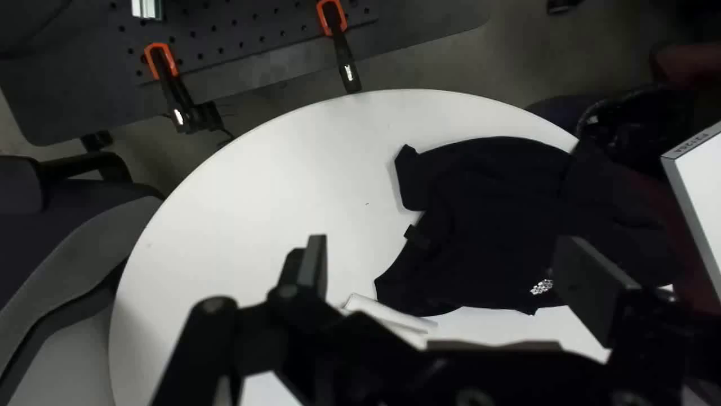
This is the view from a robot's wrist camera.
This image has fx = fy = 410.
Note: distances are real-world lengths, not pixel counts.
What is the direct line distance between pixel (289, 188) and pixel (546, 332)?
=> around 47.0 cm
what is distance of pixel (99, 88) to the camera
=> around 52.1 cm
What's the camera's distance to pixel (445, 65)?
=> around 124.7 cm
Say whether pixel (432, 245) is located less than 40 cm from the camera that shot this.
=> no
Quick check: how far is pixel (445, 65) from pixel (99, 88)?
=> around 96.9 cm
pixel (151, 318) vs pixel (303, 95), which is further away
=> pixel (303, 95)
